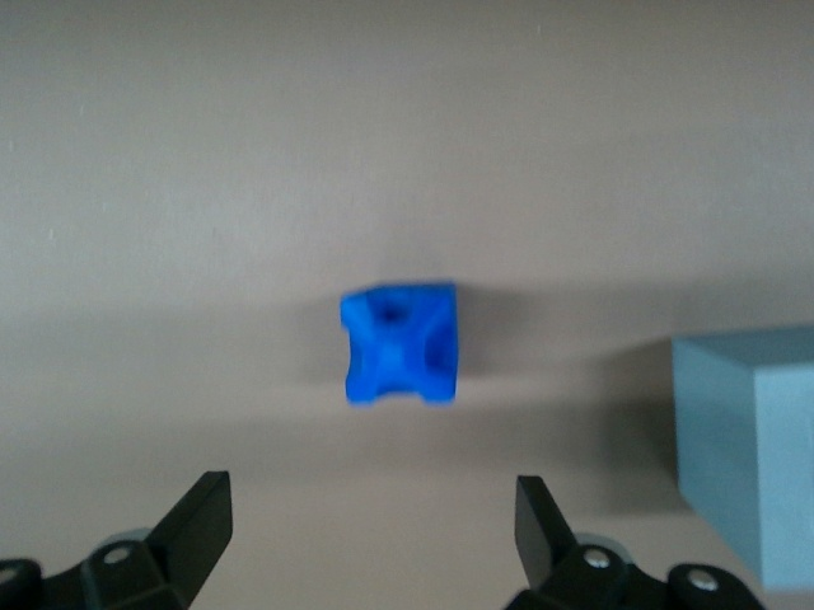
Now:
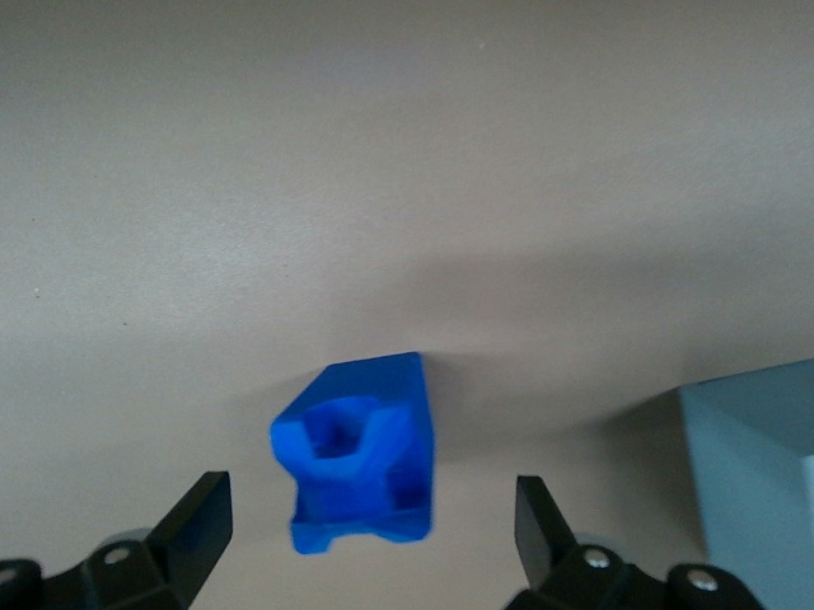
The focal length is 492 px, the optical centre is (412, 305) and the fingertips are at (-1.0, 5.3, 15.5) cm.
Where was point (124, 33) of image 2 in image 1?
out of view
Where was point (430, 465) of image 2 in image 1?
[455, 372]
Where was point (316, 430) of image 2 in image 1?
[374, 310]
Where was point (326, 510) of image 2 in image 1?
[377, 369]
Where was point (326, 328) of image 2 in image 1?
[379, 252]
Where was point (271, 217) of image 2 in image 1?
[345, 156]
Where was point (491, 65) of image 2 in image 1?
[544, 45]
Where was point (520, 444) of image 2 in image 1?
[529, 372]
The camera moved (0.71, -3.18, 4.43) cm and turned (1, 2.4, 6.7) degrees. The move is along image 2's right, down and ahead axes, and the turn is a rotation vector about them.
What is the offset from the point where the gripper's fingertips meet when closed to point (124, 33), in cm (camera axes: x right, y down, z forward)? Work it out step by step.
In image 1: out of view, so can't triangulate
Depth by eye ≈ 21.8 cm
Right of the camera ≈ -13.0 cm
Down from the camera ≈ -12.3 cm
Offset = (right, down, depth) − fingertips = (-13.0, -12.3, 21.8) − (-1.0, 5.3, 15.5) = (-12.0, -17.6, 6.3) cm
Is that point where the fingertips would close? no
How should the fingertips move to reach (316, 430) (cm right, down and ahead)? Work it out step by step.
In image 1: (374, 310)
Lens distortion: small
With the camera's turn undone = (374, 310) rotated by (-1, -2.4, -6.7) degrees = (355, 324)
Shift in y = 324 − 430 = -106 px
Pixels from centre = 324 − 305 = 19 px
Depth = (focal length × move down − pixels from centre × move ahead) ÷ shift = (492 × (-3.18) − 19 × 4.43) ÷ (-106) = (-1564.56 − 84.17) ÷ (-106) = -1648.73 ÷ (-106) = 15.6 cm
Right of the camera = (x − centre x) × depth ÷ focal length = (316 − 412) × 15.6 ÷ 492 = -3.0 cm
Down from the camera = (y − centre y) × depth ÷ focal length = (430 − 305) × 15.6 ÷ 492 = 4.0 cm
Offset = (right, down, depth) − fingertips = (-3.0, 4.0, 15.6) − (-1.0, 5.3, 15.5) = (-2.0, -1.3, 0.1) cm
Is that point where the fingertips would close? maybe
